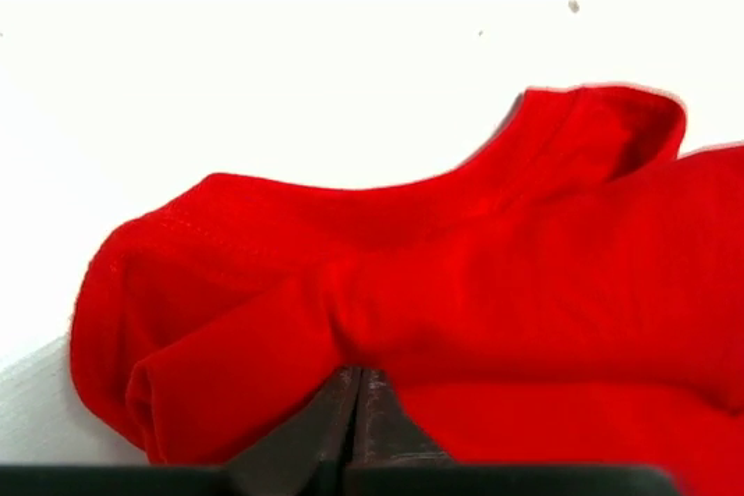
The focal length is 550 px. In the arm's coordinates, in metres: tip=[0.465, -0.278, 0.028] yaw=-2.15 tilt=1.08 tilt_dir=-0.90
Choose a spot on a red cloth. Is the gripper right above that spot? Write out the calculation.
Red cloth: at (587, 282)
Spot straight below the gripper: (338, 379)
Gap right in the image: about 0.069 m
Gap up in the image: about 0.031 m
Image right, in the arm's axes = (cos(yaw), sin(yaw)) = (cos(-2.15), sin(-2.15)) = (-0.547, -0.837)
Image up, in the arm's axes = (-sin(yaw), cos(yaw)) = (0.837, -0.547)
Move = gap right * image right + gap up * image up = 0.069 * (-0.547, -0.837) + 0.031 * (0.837, -0.547) = (-0.012, -0.075) m
Target = tip + move = (0.465, -0.278) + (-0.012, -0.075) = (0.453, -0.353) m
Length of the move = sqrt((-0.012)^2 + (-0.075)^2) = 0.076 m
Lined up (within 0.02 m)? 0.076 >= 0.02, so no
